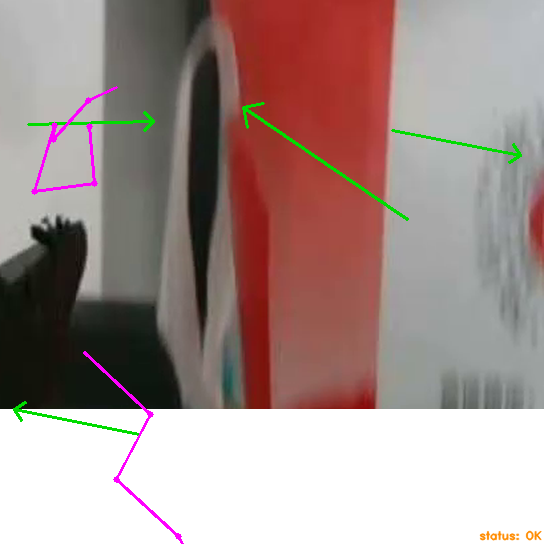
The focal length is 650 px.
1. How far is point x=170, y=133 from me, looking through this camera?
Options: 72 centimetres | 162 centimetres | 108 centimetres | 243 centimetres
108 centimetres
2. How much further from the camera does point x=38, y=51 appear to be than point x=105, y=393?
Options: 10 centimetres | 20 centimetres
20 centimetres
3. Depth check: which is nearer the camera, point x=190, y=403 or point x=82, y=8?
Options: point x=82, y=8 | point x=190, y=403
point x=190, y=403
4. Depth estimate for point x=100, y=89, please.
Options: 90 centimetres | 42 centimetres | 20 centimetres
90 centimetres
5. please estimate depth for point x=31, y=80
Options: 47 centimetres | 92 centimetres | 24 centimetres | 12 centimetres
92 centimetres
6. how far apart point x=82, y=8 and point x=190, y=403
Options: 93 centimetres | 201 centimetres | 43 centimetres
43 centimetres
